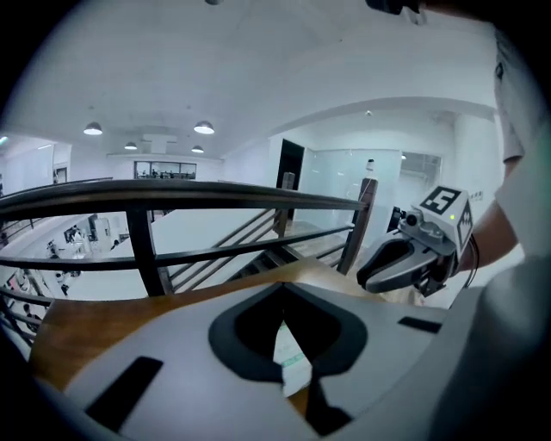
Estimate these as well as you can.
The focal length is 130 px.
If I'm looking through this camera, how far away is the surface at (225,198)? 0.37 meters.
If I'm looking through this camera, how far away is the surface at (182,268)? 1.60 meters.
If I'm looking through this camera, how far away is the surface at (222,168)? 6.28 meters.
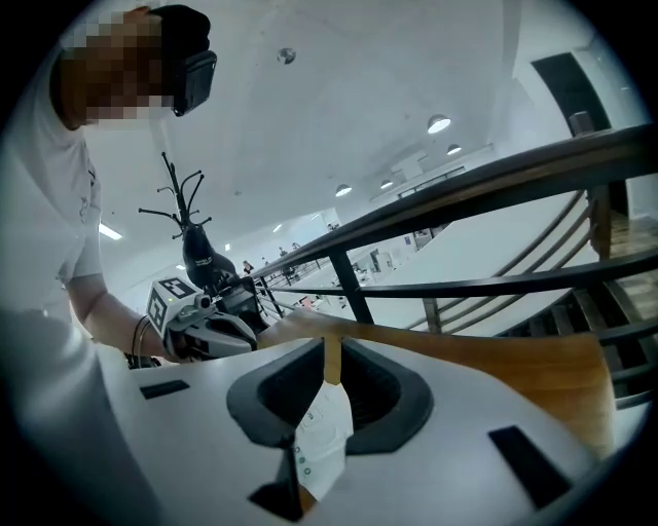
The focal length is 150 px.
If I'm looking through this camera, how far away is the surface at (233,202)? 3.51 meters.
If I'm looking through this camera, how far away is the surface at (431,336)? 0.28 meters.
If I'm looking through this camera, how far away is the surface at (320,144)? 3.46 meters.
